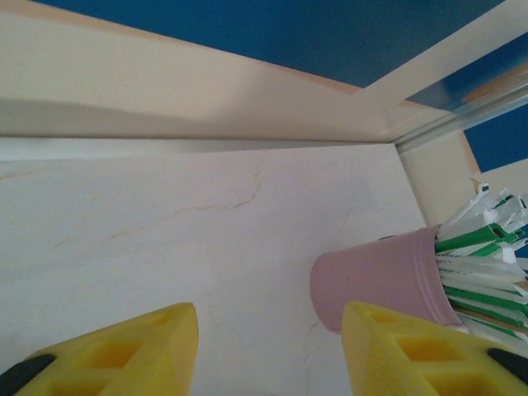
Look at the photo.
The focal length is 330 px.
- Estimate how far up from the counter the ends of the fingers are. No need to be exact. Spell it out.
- twenty centimetres
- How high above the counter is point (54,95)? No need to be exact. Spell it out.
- four centimetres
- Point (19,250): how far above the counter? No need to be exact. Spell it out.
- zero centimetres
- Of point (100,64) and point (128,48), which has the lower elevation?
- point (100,64)
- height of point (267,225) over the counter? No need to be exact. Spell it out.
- zero centimetres
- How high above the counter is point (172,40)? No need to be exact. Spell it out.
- twelve centimetres
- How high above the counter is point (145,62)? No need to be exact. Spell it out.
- ten centimetres
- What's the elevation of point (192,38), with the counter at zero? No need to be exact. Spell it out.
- thirteen centimetres
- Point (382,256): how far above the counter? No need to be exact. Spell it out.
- ten centimetres
